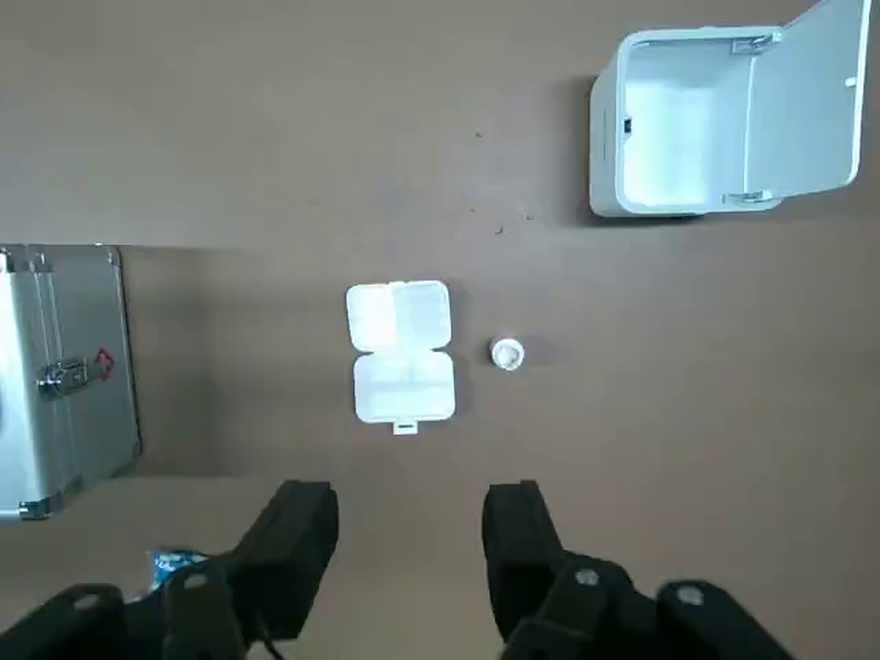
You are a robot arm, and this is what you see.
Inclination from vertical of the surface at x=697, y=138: 86°
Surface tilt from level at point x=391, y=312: 10°
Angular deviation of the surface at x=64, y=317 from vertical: 0°
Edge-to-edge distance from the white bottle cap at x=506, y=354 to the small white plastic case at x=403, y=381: 4 centimeters
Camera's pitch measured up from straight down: 9°
